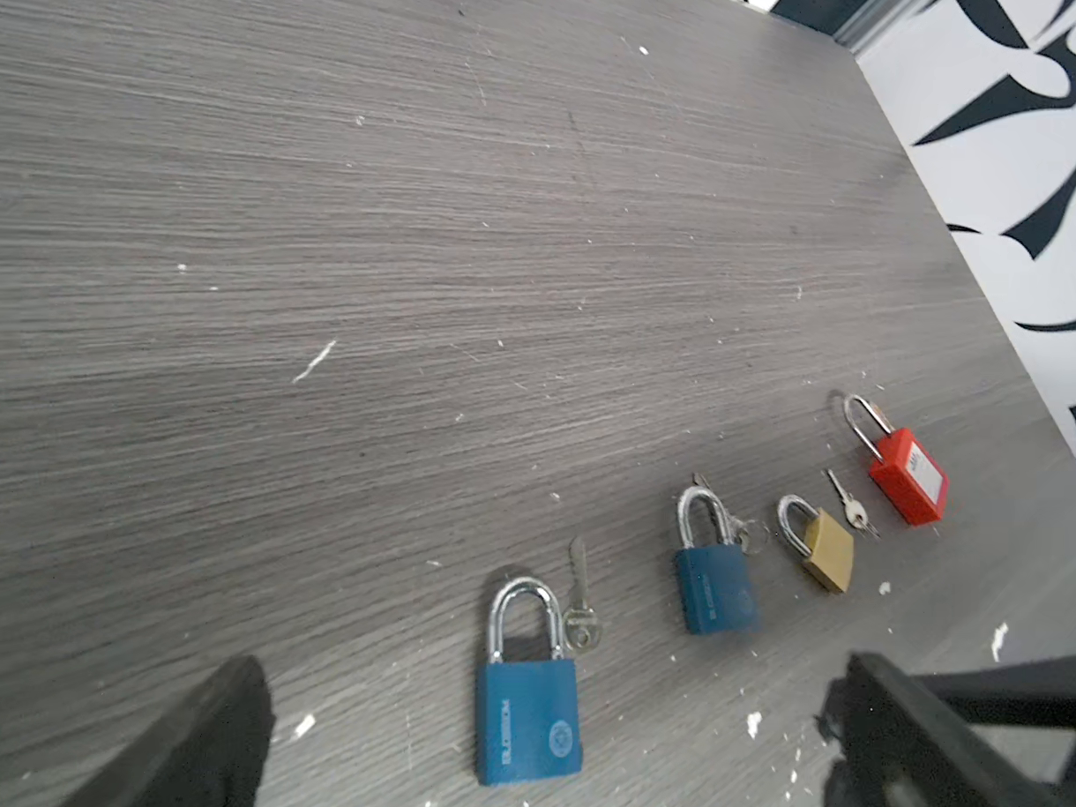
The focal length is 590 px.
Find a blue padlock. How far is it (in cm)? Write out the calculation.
Position in the image: (525, 693)
Opposite edges: (477, 681), (575, 679)
Size in pixels = sqrt((575 - 477)**2 + (681 - 679)**2) = 98 px
Actual size ~ 3.7 cm
Distance from the camera = focal length * actual size / size in pixels = 590 * 3.7 / 98 = 22.3 cm
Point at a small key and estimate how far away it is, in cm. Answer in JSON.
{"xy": [578, 616], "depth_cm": 24.5}
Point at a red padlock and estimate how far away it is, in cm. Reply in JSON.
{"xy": [907, 473], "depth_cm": 37.7}
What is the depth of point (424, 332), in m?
0.26
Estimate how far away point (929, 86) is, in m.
0.71
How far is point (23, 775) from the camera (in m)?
0.15
